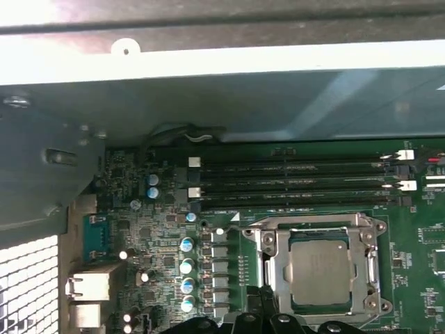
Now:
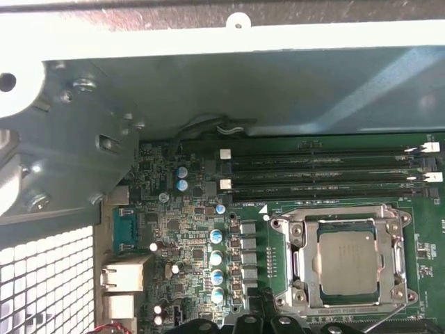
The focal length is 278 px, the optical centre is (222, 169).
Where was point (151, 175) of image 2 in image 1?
[123, 181]
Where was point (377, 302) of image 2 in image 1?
[349, 312]
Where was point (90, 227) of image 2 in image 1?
[55, 236]
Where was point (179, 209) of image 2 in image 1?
[151, 217]
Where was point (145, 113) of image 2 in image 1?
[103, 124]
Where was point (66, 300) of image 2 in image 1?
[22, 313]
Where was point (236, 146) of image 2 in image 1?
[209, 153]
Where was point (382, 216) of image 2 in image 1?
[357, 224]
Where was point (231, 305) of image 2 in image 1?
[203, 313]
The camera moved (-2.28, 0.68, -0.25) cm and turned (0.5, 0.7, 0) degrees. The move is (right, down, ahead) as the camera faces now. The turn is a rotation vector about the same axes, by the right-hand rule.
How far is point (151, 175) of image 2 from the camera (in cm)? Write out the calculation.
Match in image 1: (123, 181)
Lens distortion: small
Corrected for the turn = (123, 181) rotated by (-0.5, -0.7, 0) degrees = (119, 183)
Disparity in x = 119 - 151 = -32 px
Pixels from centre = 119 - 222 = -103 px
Depth = (focal length * move right - pixels from centre * move ahead) / disparity = (278 * (-2.28) - (-103) * (-0.25)) / (-32) = (-633.84 - 25.75) / (-32) = -659.59 / (-32) = 20.6 cm
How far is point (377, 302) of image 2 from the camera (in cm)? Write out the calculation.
Match in image 1: (349, 312)
Lens distortion: small
Corrected for the turn = (349, 312) rotated by (-0.5, -0.7, 0) degrees = (345, 314)
Disparity in x = 345 - 377 = -32 px
Pixels from centre = 345 - 222 = 123 px
Depth = (focal length * move right - pixels from centre * move ahead) / disparity = (278 * (-2.28) - 123 * (-0.25)) / (-32) = (-633.84 - (-30.75)) / (-32) = -603.09 / (-32) = 18.8 cm
